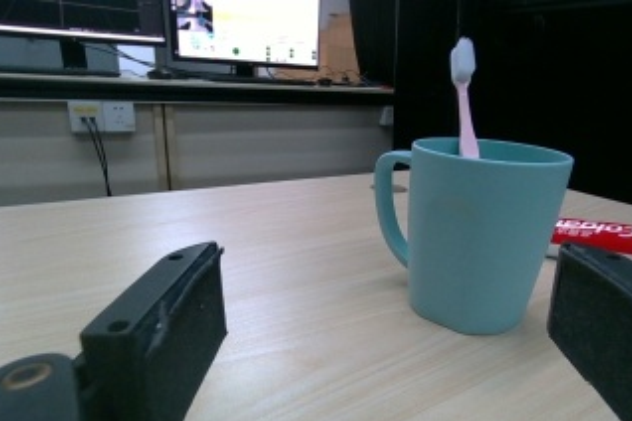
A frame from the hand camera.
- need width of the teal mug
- 0.108 m
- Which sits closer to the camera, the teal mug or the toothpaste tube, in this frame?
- The teal mug
